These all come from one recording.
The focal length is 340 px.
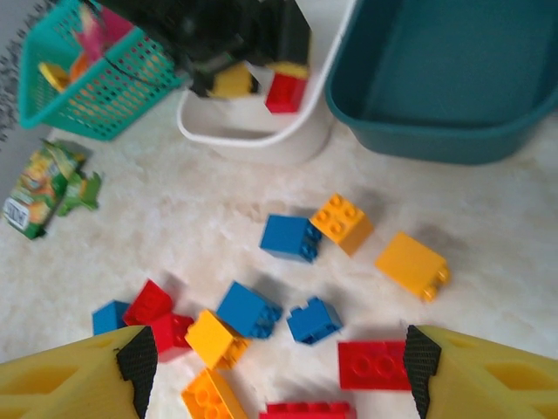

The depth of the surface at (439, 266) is 0.227 m.
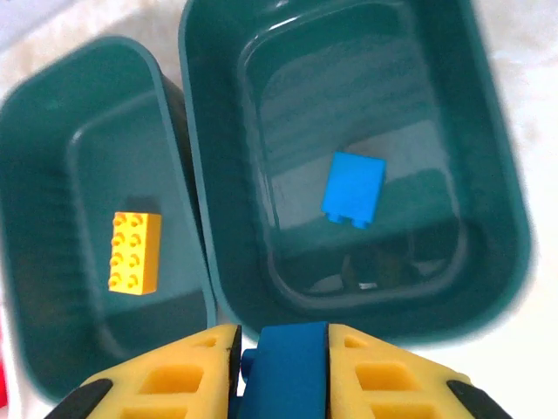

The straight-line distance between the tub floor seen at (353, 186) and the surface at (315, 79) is 0.096 m.
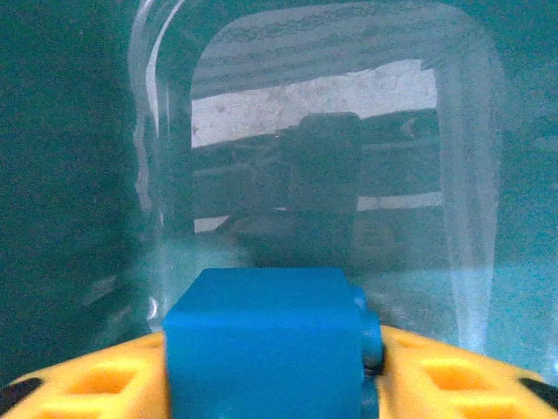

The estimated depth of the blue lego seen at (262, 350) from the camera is 0.069 m.
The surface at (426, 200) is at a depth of 0.106 m.
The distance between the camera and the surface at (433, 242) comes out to 0.108 m.
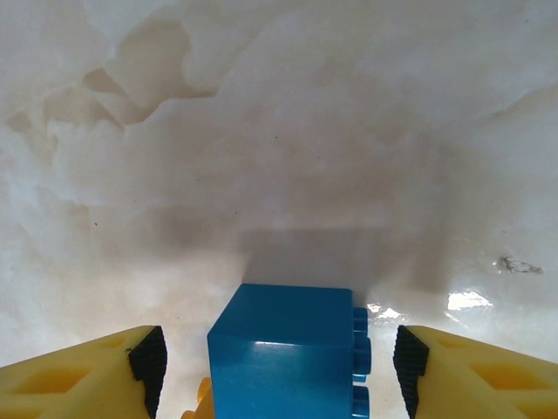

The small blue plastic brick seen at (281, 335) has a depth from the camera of 0.089 m.
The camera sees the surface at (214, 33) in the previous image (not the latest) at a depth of 0.102 m.
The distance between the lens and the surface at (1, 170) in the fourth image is 0.128 m.
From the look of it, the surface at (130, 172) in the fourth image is 0.118 m from the camera.
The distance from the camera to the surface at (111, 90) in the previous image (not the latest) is 0.100 m.
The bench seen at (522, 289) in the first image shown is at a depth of 0.228 m.
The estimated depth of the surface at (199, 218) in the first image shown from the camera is 0.381 m.
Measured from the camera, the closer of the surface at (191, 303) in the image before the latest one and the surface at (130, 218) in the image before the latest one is the surface at (191, 303) in the image before the latest one.
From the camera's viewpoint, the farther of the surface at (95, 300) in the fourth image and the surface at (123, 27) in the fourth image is the surface at (95, 300) in the fourth image.
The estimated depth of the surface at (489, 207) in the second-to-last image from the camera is 0.105 m.
